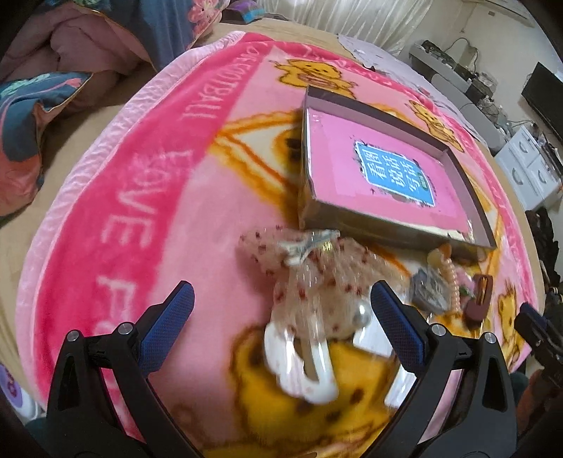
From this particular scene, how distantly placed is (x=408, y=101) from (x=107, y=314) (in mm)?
760

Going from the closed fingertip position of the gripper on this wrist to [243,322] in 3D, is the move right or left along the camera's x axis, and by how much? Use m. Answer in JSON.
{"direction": "left", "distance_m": 0.025}

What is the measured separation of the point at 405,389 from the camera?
10.6 cm

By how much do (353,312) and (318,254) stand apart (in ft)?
0.149

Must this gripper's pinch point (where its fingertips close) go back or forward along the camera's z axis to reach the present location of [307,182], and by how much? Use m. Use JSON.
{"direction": "forward", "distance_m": 0.029}

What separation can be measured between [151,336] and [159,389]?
0.078 m

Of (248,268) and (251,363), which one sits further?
(248,268)

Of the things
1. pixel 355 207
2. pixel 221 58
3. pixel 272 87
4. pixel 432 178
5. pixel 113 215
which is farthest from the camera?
pixel 221 58

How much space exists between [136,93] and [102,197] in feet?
0.608

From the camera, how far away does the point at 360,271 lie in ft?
0.399

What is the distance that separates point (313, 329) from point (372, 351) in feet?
0.218

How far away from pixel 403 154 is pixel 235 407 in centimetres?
37.5

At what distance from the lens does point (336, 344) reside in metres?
0.134

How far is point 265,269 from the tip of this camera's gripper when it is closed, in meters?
0.012

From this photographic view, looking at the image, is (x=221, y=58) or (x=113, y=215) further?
(x=221, y=58)

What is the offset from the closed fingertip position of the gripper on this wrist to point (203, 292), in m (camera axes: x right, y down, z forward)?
(-0.053, 0.012, 0.007)

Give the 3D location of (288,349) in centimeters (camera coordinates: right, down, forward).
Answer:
(0.4, 6.9, 10.5)

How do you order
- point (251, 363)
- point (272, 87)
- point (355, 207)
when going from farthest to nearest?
point (272, 87), point (355, 207), point (251, 363)

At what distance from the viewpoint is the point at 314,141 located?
250 millimetres

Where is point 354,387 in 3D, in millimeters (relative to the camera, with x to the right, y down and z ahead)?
(53, 118, 117)

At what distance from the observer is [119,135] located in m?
0.197

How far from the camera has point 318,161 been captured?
231mm

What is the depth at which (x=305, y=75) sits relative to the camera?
0.380 m

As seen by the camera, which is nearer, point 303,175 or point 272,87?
point 303,175

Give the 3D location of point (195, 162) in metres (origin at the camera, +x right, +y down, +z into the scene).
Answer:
(-0.085, -0.062, 0.200)

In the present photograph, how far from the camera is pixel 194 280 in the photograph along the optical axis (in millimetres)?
140

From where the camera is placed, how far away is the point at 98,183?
0.160m
